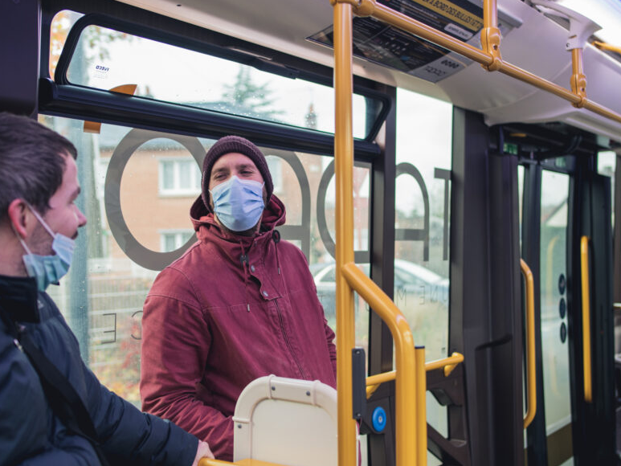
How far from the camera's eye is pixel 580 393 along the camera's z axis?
4.14 metres

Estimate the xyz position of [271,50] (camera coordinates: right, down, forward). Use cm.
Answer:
(-15, -69, 237)

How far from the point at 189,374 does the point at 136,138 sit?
0.81 meters

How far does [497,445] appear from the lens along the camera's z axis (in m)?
3.26

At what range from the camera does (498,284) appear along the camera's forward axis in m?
3.31

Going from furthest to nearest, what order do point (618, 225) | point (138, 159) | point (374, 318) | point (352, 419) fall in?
point (618, 225), point (374, 318), point (138, 159), point (352, 419)

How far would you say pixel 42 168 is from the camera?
1.21m

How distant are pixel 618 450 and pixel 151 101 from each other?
14.9ft

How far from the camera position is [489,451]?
3.24 meters

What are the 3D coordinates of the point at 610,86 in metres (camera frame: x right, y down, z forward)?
(1.59, -0.78, 3.26)

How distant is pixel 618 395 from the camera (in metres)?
6.02

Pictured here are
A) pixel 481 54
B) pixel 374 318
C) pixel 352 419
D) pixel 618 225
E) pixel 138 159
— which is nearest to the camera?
pixel 352 419

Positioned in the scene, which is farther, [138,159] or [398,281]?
[398,281]

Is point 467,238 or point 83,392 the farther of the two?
point 467,238

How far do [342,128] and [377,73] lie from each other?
50.8 inches

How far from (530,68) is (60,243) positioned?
85.1 inches

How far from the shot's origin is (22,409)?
1.10 metres

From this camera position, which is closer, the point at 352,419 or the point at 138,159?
the point at 352,419

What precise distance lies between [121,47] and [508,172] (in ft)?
6.97

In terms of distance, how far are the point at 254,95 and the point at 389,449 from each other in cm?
160

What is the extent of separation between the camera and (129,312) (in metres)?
2.08

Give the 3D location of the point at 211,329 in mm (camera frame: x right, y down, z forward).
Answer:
(-289, 281, 1849)

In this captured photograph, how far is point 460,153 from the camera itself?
3243 millimetres
